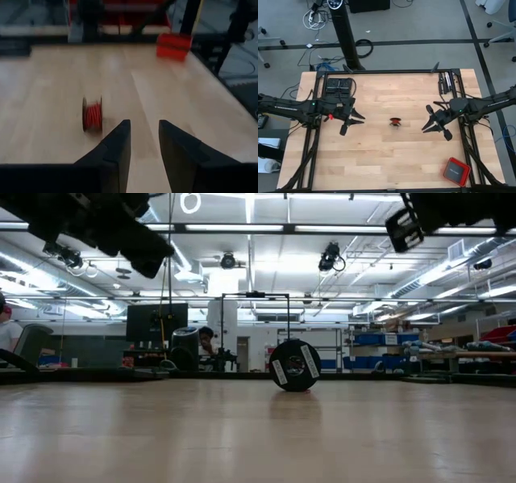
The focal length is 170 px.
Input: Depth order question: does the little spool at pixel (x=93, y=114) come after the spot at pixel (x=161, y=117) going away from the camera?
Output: no
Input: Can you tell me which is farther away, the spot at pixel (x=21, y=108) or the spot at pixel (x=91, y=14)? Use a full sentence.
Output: Given the spot at pixel (x=21, y=108) and the spot at pixel (x=91, y=14), the farther one from the lens is the spot at pixel (x=91, y=14).
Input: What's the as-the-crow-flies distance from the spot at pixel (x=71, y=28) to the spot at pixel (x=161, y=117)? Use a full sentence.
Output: The estimated distance from the spot at pixel (x=161, y=117) to the spot at pixel (x=71, y=28) is 53.1 cm.
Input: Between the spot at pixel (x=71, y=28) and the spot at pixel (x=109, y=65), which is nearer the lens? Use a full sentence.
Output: Between the spot at pixel (x=71, y=28) and the spot at pixel (x=109, y=65), the nearer to the camera turns out to be the spot at pixel (x=109, y=65).
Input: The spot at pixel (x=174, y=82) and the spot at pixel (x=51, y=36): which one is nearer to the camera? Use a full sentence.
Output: Of the spot at pixel (x=51, y=36) and the spot at pixel (x=174, y=82), the one nearer the lens is the spot at pixel (x=174, y=82).
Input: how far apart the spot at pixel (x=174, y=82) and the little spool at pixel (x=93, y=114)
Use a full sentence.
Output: The vector from the spot at pixel (x=174, y=82) to the little spool at pixel (x=93, y=114) has a length of 26.5 cm.
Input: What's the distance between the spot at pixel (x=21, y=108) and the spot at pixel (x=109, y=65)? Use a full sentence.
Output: The spot at pixel (x=21, y=108) and the spot at pixel (x=109, y=65) are 26.6 cm apart.
